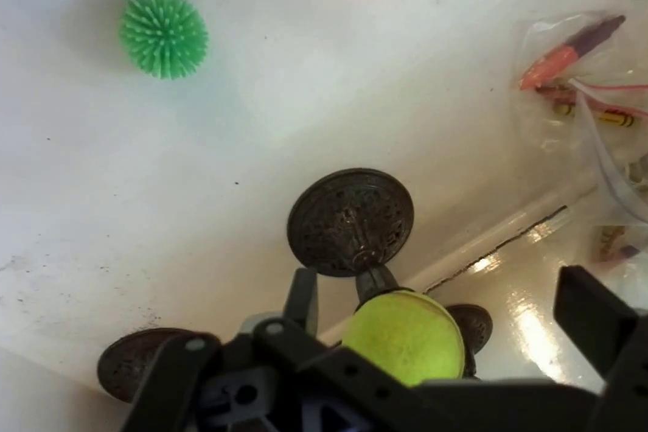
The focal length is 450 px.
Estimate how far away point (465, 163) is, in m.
0.316
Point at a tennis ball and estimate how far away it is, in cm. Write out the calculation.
Location: (402, 332)
Endpoints: (363, 306), (462, 370)
Size in pixels = √((462 - 363)² + (370 - 306)²) = 118 px
True size ≈ 5.7 cm
Depth = focal length · true size / size in pixels = 450 · 5.7 / 118 = 21.7 cm
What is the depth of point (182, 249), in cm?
30.0
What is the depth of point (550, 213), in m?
0.365
